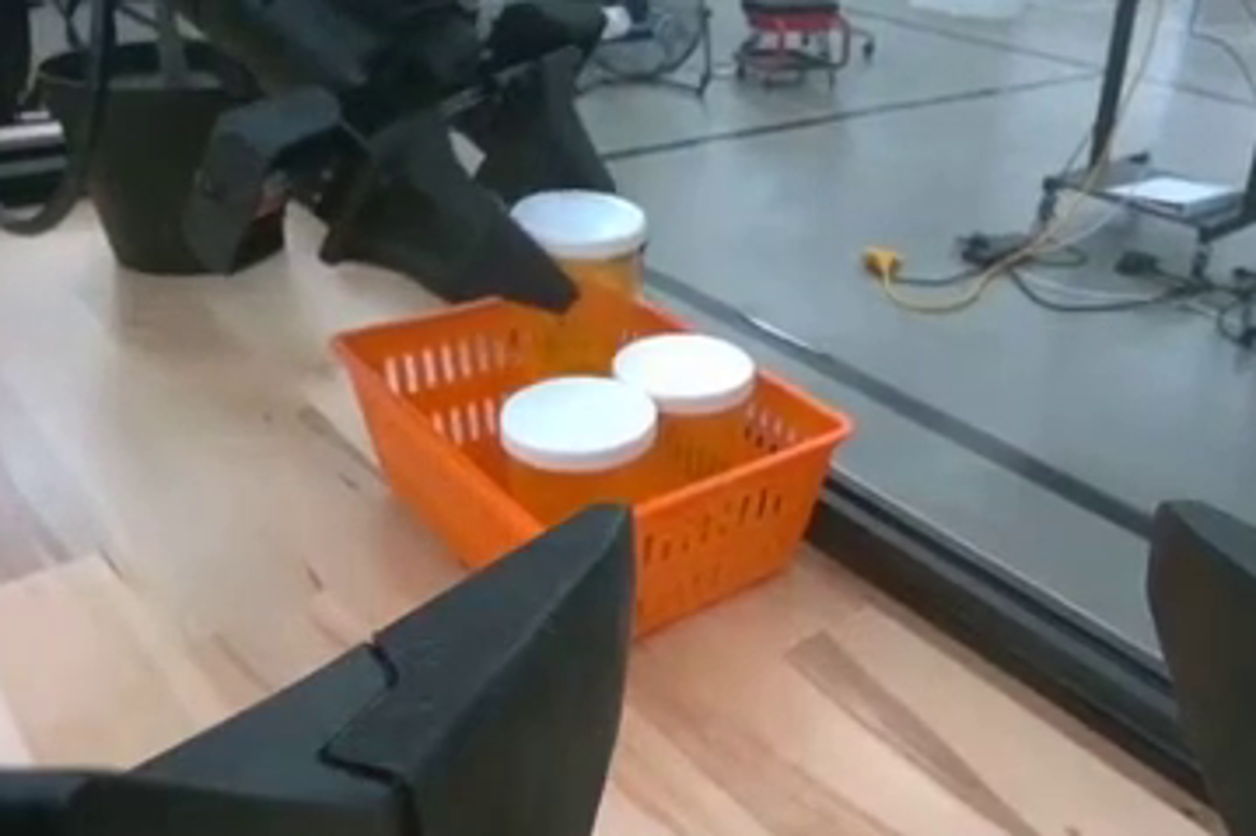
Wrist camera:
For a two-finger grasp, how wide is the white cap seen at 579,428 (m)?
About 0.044 meters, judging by the image.
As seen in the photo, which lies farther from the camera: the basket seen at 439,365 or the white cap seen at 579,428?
Farther: the basket
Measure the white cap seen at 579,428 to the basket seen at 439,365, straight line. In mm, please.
About 114 millimeters apart.
